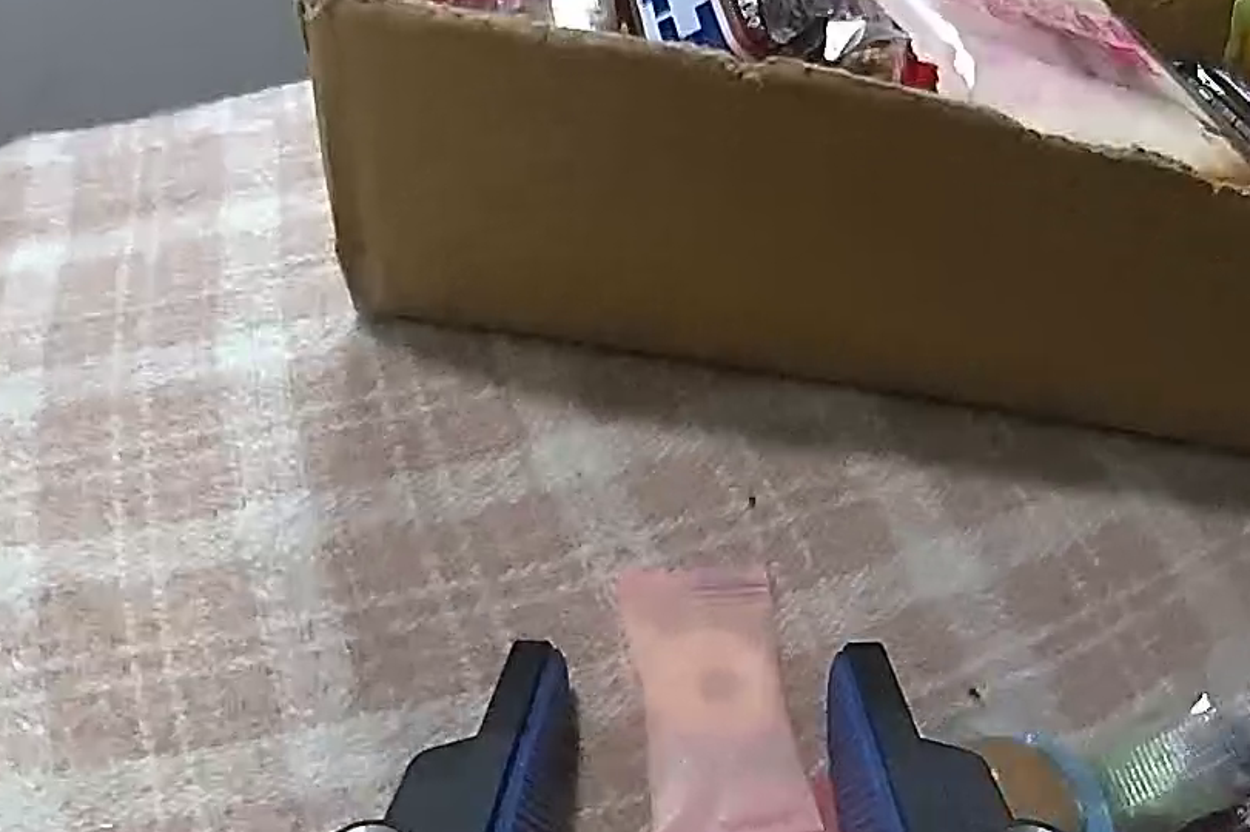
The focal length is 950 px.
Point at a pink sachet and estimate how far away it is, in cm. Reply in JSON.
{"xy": [729, 795], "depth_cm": 11.5}
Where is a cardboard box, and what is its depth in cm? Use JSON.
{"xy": [789, 218], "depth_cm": 13.5}
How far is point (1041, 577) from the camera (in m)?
0.152
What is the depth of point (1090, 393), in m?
0.163
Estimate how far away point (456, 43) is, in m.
0.115
